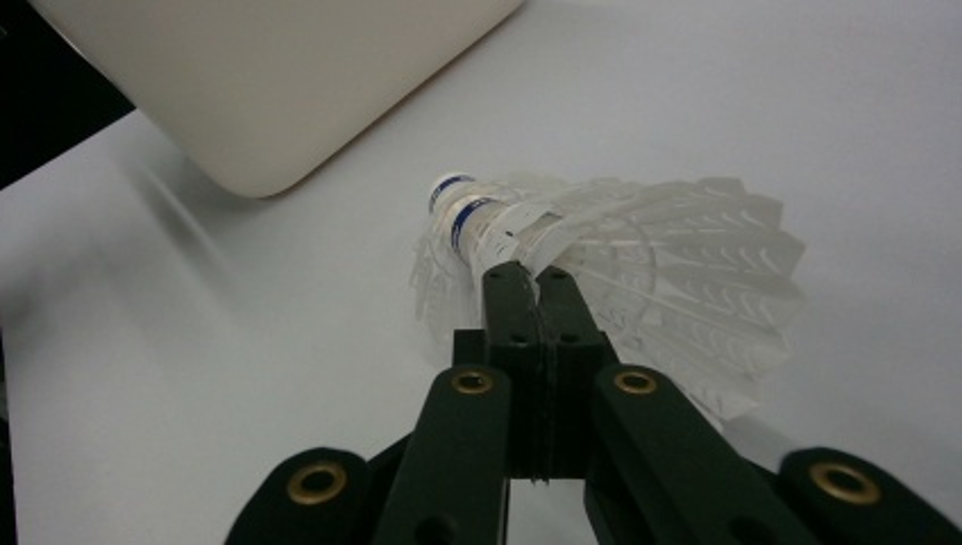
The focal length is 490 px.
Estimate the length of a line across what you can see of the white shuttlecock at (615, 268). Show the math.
Real size ≈ 11.7 cm
Opposite edges: (431, 218), (791, 316)
Size in the image = √((791 − 431)² + (316 − 218)²) = 373 px
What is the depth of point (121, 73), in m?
0.21
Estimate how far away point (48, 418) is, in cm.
21.8
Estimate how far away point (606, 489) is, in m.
0.07
